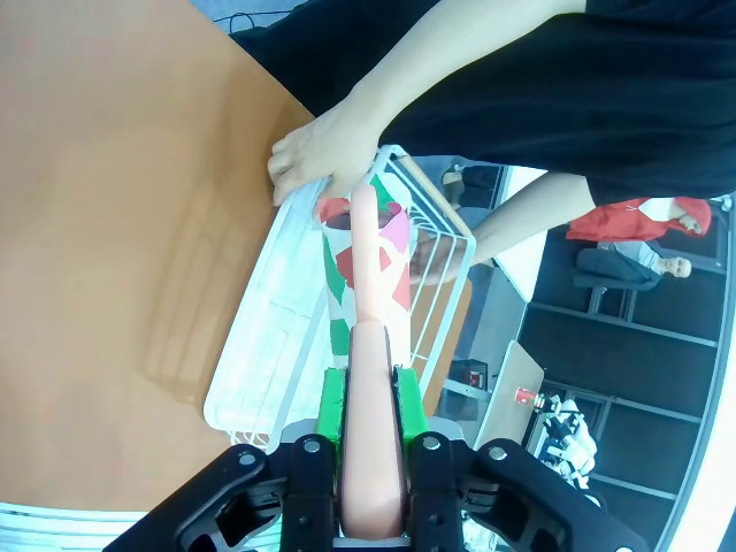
The peach handle seen at (369, 322) to pixel (339, 290), how far?
[1] 5 cm
[2] 4 cm
=> 2
How far back from the lens is pixel (53, 453)?
[1] 23 cm
[2] 16 cm
[3] 33 cm
=> 3
How far off is the peach handle seen at (369, 322) from whoever took this picture?
[1] 30 cm
[2] 107 cm
[3] 16 cm
[4] 57 cm
=> 3
Kindly provide the distance between pixel (630, 132) and pixel (101, 367).
[1] 69 cm
[2] 48 cm
=> 1
How much is the distance from pixel (53, 453) to pixel (228, 191)?
[1] 63 cm
[2] 37 cm
=> 2
